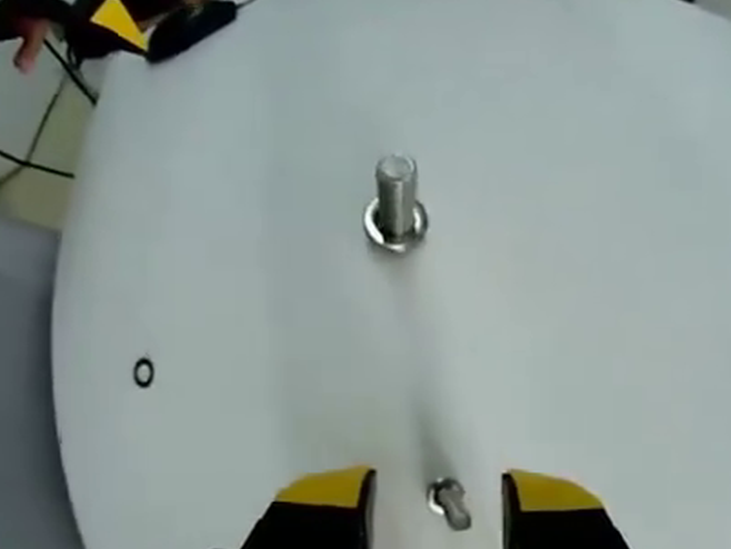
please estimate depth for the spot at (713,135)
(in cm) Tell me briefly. Estimated at 25.8 centimetres.
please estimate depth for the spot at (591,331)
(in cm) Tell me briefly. Estimated at 20.1 centimetres.
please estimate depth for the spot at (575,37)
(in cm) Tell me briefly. Estimated at 30.7 centimetres.
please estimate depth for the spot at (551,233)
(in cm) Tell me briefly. Estimated at 22.6 centimetres.
